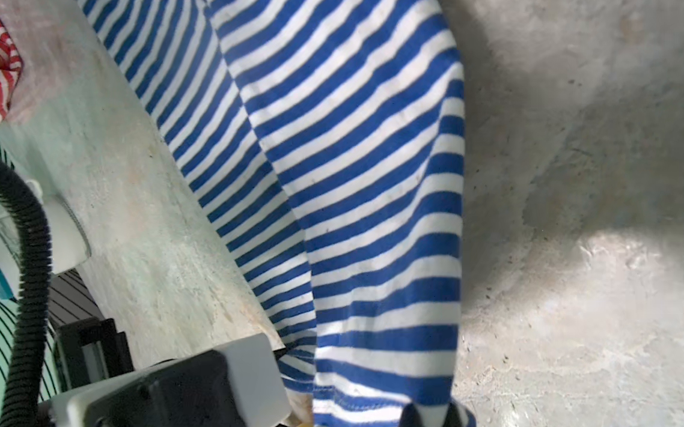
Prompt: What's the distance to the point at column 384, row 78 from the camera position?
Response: About 5 in from the camera.

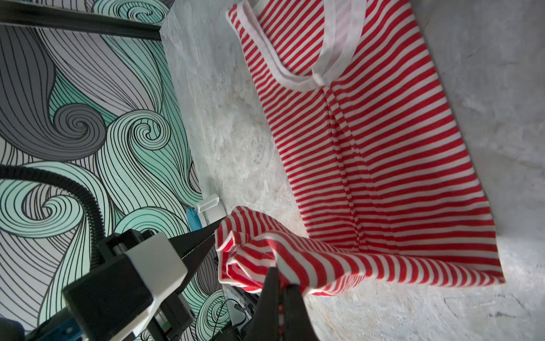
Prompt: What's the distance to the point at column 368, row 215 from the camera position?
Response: About 9 in from the camera.

